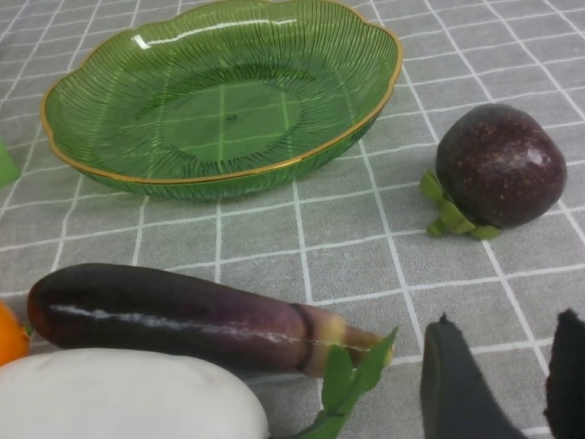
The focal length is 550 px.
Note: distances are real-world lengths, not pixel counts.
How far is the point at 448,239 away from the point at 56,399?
0.203m

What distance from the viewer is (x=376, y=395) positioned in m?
0.236

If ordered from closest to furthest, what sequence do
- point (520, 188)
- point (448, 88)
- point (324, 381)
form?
point (324, 381) → point (520, 188) → point (448, 88)

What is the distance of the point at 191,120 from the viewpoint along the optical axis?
422 millimetres

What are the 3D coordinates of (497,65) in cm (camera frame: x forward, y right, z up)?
(42.0, 15.4, 11.6)

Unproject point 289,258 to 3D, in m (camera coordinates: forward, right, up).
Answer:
(0.303, -0.002, -0.022)

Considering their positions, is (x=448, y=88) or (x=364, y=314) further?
(x=448, y=88)

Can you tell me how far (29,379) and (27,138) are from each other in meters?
0.280

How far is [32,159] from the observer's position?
0.409 m

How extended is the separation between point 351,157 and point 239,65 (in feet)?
0.527

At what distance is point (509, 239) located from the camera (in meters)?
0.292

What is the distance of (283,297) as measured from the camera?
0.929 feet

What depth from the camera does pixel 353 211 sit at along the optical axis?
0.323 meters

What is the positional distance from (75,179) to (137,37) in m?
0.142

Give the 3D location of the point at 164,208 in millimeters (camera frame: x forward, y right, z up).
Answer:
(349, -81, 7)

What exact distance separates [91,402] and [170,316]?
50 mm

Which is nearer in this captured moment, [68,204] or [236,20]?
[68,204]

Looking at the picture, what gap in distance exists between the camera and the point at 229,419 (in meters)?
0.191

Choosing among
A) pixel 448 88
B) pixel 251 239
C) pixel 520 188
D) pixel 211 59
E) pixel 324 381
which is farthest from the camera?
pixel 211 59

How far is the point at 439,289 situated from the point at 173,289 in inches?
5.05

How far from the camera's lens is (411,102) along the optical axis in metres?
0.399

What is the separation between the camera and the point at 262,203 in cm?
34.0
